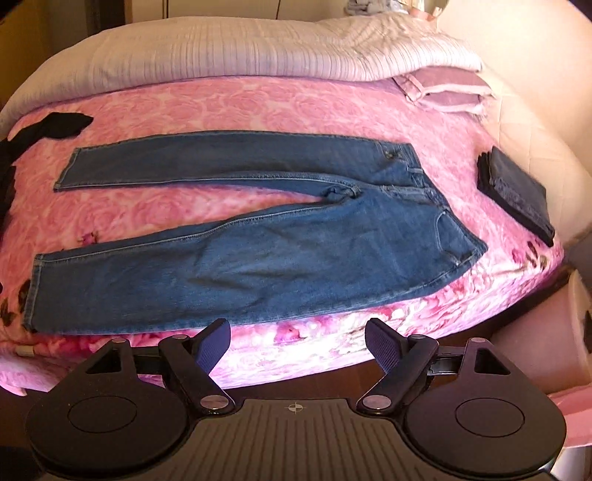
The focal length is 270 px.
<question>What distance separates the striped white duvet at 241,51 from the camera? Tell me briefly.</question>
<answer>In this image, the depth of the striped white duvet at 241,51 is roughly 70 cm.</answer>
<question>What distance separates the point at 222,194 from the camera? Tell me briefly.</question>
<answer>In this image, the depth of the point at 222,194 is roughly 49 cm.</answer>
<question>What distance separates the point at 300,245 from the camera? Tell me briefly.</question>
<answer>In this image, the depth of the point at 300,245 is roughly 45 cm.</answer>
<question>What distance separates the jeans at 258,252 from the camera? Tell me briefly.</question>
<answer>In this image, the depth of the jeans at 258,252 is roughly 43 cm.</answer>
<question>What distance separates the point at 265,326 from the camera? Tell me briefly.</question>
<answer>In this image, the depth of the point at 265,326 is roughly 38 cm.</answer>
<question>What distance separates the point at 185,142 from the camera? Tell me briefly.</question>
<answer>In this image, the depth of the point at 185,142 is roughly 55 cm.</answer>
